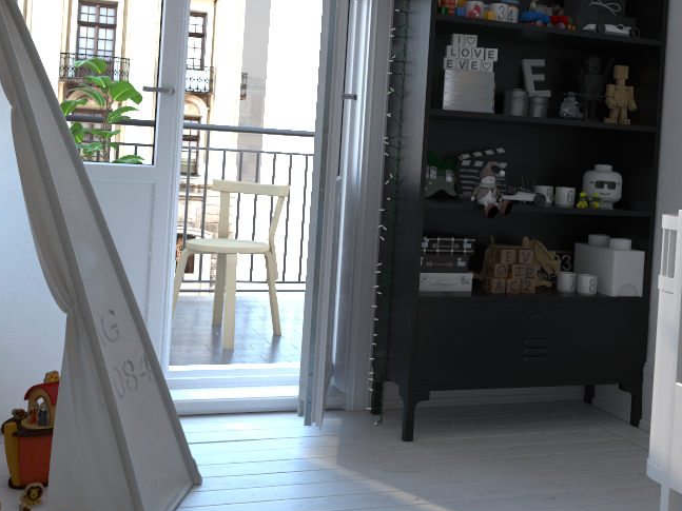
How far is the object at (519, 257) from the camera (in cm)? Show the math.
Edge pixels: (484, 256), (560, 269)
Actual size ≈ 27.9 cm
Apparent size = √((560 - 484)² + (269 - 256)²) = 77 px
Focal length ≈ 930 px
Distance = focal length · actual size / apparent size = 930 · 27.9 / 77 = 337.0 cm
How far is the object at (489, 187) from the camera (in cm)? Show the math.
Edge pixels: (490, 161), (490, 218)
Actual size ≈ 18.9 cm
Apparent size = 218 - 161 = 57 px
Distance = focal length · actual size / apparent size = 930 · 18.9 / 57 = 308.4 cm
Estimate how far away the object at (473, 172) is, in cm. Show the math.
Edge pixels: (454, 186), (507, 186)
Actual size ≈ 19.1 cm
Apparent size = 507 - 454 = 53 px
Distance = focal length · actual size / apparent size = 930 · 19.1 / 53 = 335.2 cm
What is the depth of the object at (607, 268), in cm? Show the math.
Edge pixels: (573, 262), (644, 262)
Actual size ≈ 25.9 cm
Apparent size = 644 - 573 = 71 px
Distance = focal length · actual size / apparent size = 930 · 25.9 / 71 = 339.3 cm
